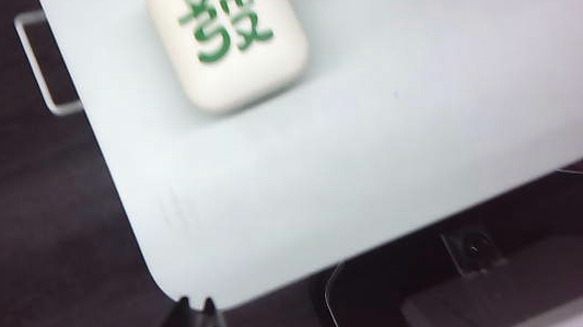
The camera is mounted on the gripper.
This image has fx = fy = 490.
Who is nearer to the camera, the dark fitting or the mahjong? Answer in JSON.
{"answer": "mahjong"}

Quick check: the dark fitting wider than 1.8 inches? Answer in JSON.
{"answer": true}

